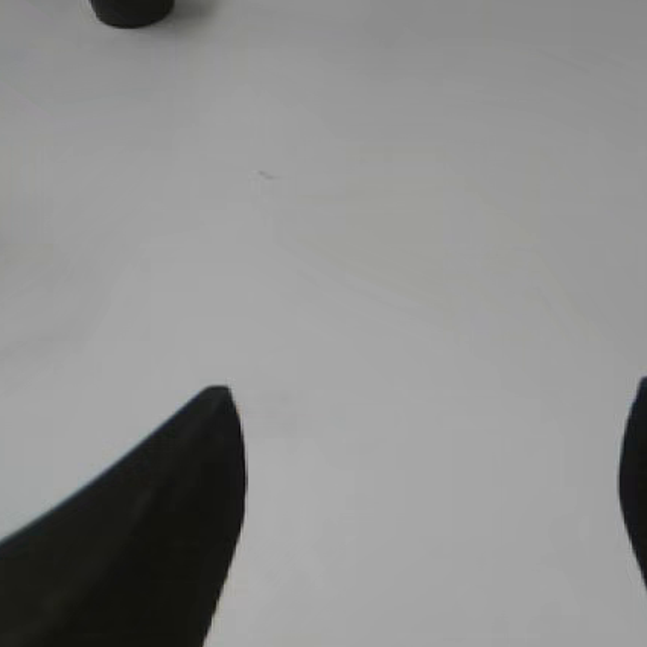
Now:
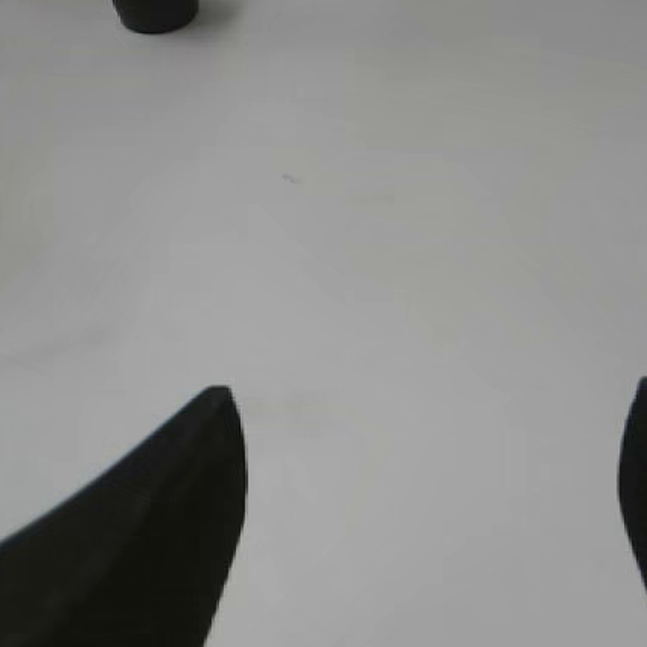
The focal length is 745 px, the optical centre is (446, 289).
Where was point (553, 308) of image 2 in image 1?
[528, 307]
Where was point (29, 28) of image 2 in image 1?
[1, 21]
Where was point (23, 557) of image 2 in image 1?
on the gripper
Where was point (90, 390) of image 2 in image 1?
[61, 389]
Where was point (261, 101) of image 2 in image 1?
[237, 98]
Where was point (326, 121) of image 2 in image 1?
[303, 118]
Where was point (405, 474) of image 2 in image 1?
[380, 473]
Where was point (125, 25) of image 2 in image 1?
[99, 19]
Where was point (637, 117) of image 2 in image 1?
[612, 119]
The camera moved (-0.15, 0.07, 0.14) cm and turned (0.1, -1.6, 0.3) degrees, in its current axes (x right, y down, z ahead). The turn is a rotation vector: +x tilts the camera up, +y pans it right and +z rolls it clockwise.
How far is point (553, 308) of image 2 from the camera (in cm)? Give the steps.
In image 1: (528, 307)
Lens distortion: small
With the camera's turn undone = (528, 307) rotated by (-0.1, 1.6, -0.3) degrees = (549, 308)
Parallax in x = 549 - 553 = -4 px, too small to triangulate
Depth ≈ 39.5 cm
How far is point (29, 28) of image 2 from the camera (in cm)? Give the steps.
In image 1: (1, 21)
Lens distortion: small
With the camera's turn undone = (1, 21) rotated by (-0.1, 1.6, -0.3) degrees = (28, 29)
Parallax in x = 28 - 29 = -1 px, too small to triangulate
Depth ≈ 53.6 cm
